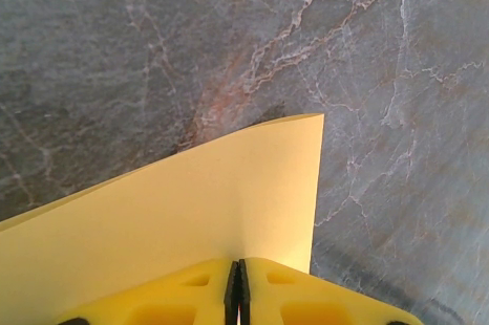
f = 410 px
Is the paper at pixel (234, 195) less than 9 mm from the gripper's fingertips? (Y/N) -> N.
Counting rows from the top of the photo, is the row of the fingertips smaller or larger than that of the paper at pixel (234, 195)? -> Larger.
